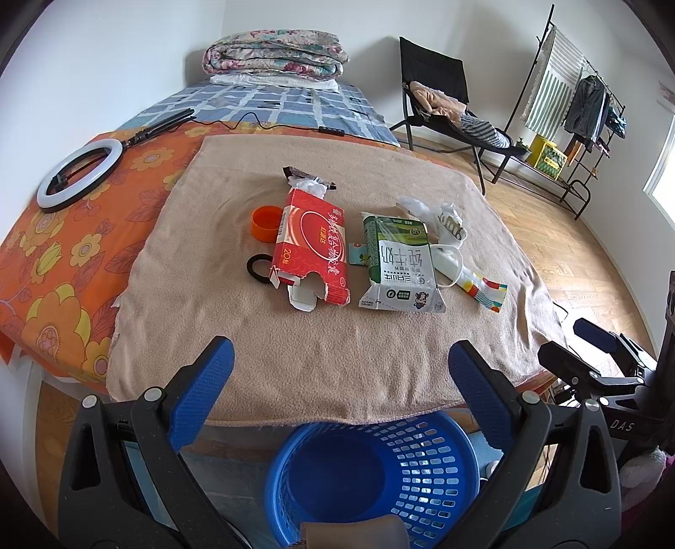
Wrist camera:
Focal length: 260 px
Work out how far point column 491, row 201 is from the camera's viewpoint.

~52.5 inches

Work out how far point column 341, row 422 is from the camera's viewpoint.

~7.4 inches

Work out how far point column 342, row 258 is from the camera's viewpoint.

~11.2 inches

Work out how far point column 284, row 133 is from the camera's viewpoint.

~21.6 inches

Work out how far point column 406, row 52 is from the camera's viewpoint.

~47.3 inches

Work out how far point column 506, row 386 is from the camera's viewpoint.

~2.8 inches

